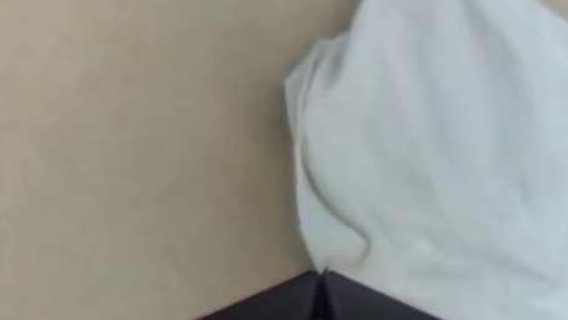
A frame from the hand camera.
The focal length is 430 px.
Question: camera to the shirt at <499, 138> distance pls
Answer in a sentence.
Answer: That's 18.5 centimeters.

Question: How far is point <233, 5> from me, looking through this camera? Tell me briefly.
Answer: 18.4 centimeters from the camera.

Question: Distance of point <345, 244> from camera < 10 centimeters? Write 1 for yes and 0 for no.
Answer: 0

Question: depth of point <78, 188>
Tell me briefly.
Answer: Approximately 17.3 centimeters.

Question: Could you estimate how far point <71, 149> is from the camera? Answer in a sentence.
Answer: I'd estimate 17.3 centimeters.

